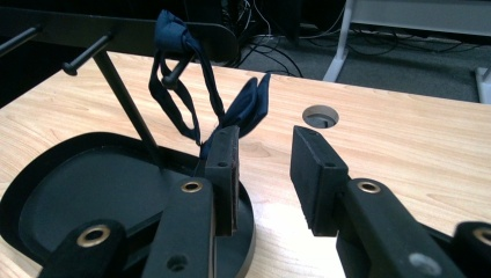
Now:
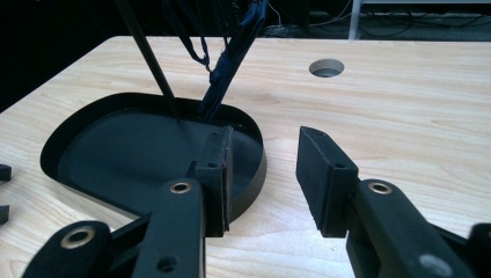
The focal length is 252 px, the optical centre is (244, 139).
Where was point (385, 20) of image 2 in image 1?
[371, 38]
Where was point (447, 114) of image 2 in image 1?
[442, 186]
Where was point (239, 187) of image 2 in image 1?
[225, 263]
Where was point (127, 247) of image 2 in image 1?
on the gripper
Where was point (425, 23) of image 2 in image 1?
[409, 45]
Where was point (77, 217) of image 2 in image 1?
out of view
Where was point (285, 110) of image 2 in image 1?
[276, 166]
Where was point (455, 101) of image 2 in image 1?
[450, 171]
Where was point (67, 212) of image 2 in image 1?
out of view
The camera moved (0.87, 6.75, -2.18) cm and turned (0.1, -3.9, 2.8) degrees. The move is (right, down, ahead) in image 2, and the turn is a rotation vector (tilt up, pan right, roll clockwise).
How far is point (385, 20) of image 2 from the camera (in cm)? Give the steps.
In image 1: (371, 38)
Lens distortion: small
Without the rotation = (371, 38) rotated by (-0.1, 3.9, -2.8) degrees = (388, 28)
Parallax in y = 28 - 20 = 8 px, too small to triangulate
Depth by eye: about 167.5 cm
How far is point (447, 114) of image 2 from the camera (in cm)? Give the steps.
In image 1: (442, 186)
Lens distortion: small
Without the rotation = (442, 186) rotated by (-0.1, 3.9, -2.8) degrees = (474, 179)
Parallax in y = 179 - 114 = 65 px
Pixels from centre = 179 - 139 = 40 px
Depth = (focal length * move down - pixels from centre * move ahead) / parallax = (252 * 6.75 - 40 * (-2.18)) / 65 = (1701 - (-87.2)) / 65 = 1788.2 / 65 = 27.5 cm
